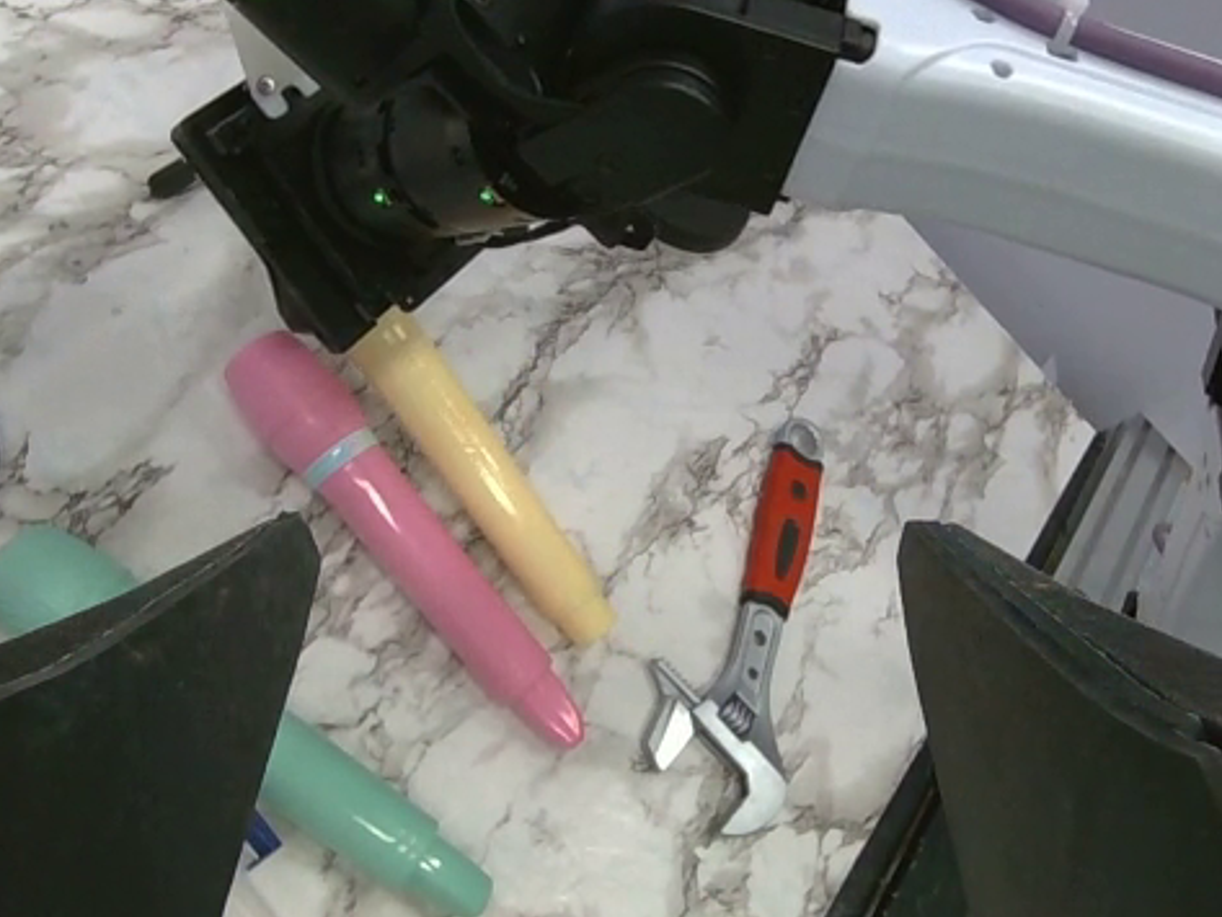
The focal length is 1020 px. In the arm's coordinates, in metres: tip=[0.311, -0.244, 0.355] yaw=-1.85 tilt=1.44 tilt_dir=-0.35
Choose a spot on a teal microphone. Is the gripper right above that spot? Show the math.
Teal microphone: pixel (47, 577)
Spot straight below the gripper: (257, 855)
Error right in the image ≈ -0.099 m
Error up in the image ≈ 0.084 m
Image right, in the arm's axes = (cos(yaw), sin(yaw)) = (cos(-1.85), sin(-1.85)) = (-0.276, -0.961)
Image up, in the arm's axes = (-sin(yaw), cos(yaw)) = (0.961, -0.276)
Move = error right × image right + error up × image up = -0.099 × (-0.276, -0.961) + 0.084 × (0.961, -0.276) = (0.108, 0.072) m
Target = tip + move = (0.311, -0.244) + (0.108, 0.072) = (0.419, -0.172) m
Length of the move = √(0.108² + 0.072²) = 0.130 m
Lined up (within 0.02 m)? 0.130 ≥ 0.02, so no
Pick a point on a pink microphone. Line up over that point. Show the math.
Pink microphone: pixel (295, 404)
Spot straight below the gripper: (257, 855)
Error right in the image ≈ -0.025 m (as if seen from straight overhead; perspective puts the point's pixel right of the landing spot)
Error up in the image ≈ 0.178 m
Image right, in the arm's axes = (cos(yaw), sin(yaw)) = (cos(-1.85), sin(-1.85)) = (-0.276, -0.961)
Image up, in the arm's axes = (-sin(yaw), cos(yaw)) = (0.961, -0.276)
Move = error right × image right + error up × image up = -0.025 × (-0.276, -0.961) + 0.178 × (0.961, -0.276) = (0.178, -0.025) m
Target = tip + move = (0.311, -0.244) + (0.178, -0.025) = (0.489, -0.269) m
Length of the move = √(0.178² + (-0.025)²) = 0.180 m
Lined up to begin with (within 0.02 m)? 0.180 ≥ 0.02, so no
